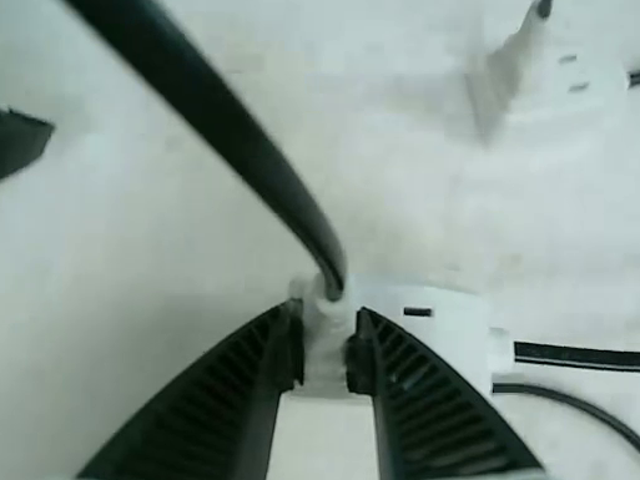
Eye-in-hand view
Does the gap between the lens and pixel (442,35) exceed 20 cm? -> yes
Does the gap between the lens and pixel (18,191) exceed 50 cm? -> no
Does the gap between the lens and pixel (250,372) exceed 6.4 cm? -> yes
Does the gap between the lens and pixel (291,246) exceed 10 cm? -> yes
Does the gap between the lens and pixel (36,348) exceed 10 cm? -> yes
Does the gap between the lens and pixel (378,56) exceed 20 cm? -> yes
